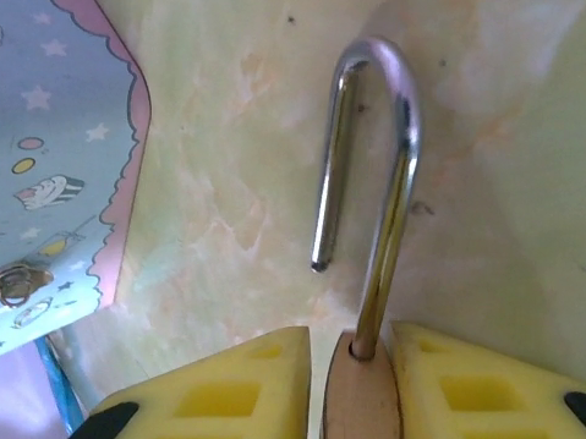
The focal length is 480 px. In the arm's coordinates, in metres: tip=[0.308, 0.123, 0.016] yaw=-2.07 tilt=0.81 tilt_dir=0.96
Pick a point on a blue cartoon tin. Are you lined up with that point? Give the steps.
Blue cartoon tin: at (21, 110)
Going straight down, the gripper lands at: (351, 346)
Gap right in the image ≈ -0.086 m
Gap up in the image ≈ 0.039 m
Image right, in the arm's axes = (cos(yaw), sin(yaw)) = (cos(-2.07), sin(-2.07)) = (-0.479, -0.878)
Image up, in the arm's axes = (-sin(yaw), cos(yaw)) = (0.878, -0.479)
Move = gap right * image right + gap up * image up = -0.086 * (-0.479, -0.878) + 0.039 * (0.878, -0.479) = (0.075, 0.057) m
Target = tip + move = (0.308, 0.123) + (0.075, 0.057) = (0.383, 0.180) m
Length of the move = sqrt(0.075^2 + 0.057^2) = 0.094 m
Lined up (within 0.02 m)? 0.094 >= 0.02, so no
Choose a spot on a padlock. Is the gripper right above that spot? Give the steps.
Padlock: at (361, 404)
Going straight down, the gripper lands at: (351, 346)
Gap right in the image ≈ 0.013 m
Gap up in the image ≈ 0.003 m
Image right, in the arm's axes = (cos(yaw), sin(yaw)) = (cos(-2.07), sin(-2.07)) = (-0.479, -0.878)
Image up, in the arm's axes = (-sin(yaw), cos(yaw)) = (0.878, -0.479)
Move = gap right * image right + gap up * image up = 0.013 * (-0.479, -0.878) + 0.003 * (0.878, -0.479) = (-0.004, -0.013) m
Target = tip + move = (0.308, 0.123) + (-0.004, -0.013) = (0.304, 0.110) m
Length of the move = sqrt((-0.004)^2 + (-0.013)^2) = 0.014 m
Lined up (within 0.02 m)? 0.014 < 0.02, so yes
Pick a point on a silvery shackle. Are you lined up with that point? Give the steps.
Silvery shackle: at (389, 232)
Going straight down, the gripper lands at: (351, 346)
Gap right in the image ≈ 0.011 m
Gap up in the image ≈ 0.029 m
Image right, in the arm's axes = (cos(yaw), sin(yaw)) = (cos(-2.07), sin(-2.07)) = (-0.479, -0.878)
Image up, in the arm's axes = (-sin(yaw), cos(yaw)) = (0.878, -0.479)
Move = gap right * image right + gap up * image up = 0.011 * (-0.479, -0.878) + 0.029 * (0.878, -0.479) = (0.020, -0.024) m
Target = tip + move = (0.308, 0.123) + (0.020, -0.024) = (0.328, 0.099) m
Length of the move = sqrt(0.020^2 + (-0.024)^2) = 0.031 m
Lined up (within 0.02 m)? 0.031 >= 0.02, so no
